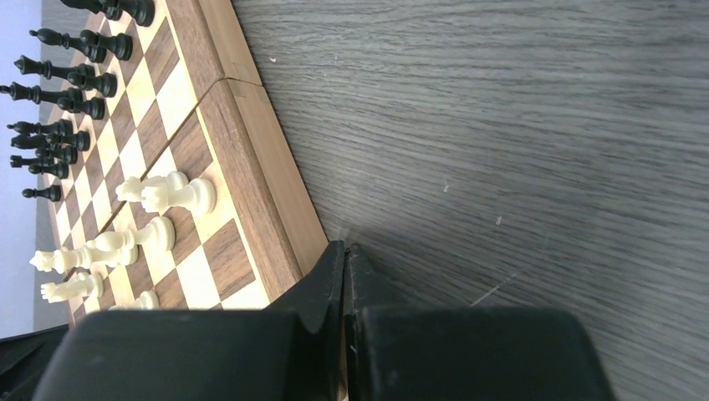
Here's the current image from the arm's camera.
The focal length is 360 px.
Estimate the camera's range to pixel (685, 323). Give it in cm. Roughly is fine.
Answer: 9
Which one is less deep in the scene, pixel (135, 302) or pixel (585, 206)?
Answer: pixel (585, 206)
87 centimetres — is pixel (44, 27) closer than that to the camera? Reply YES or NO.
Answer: YES.
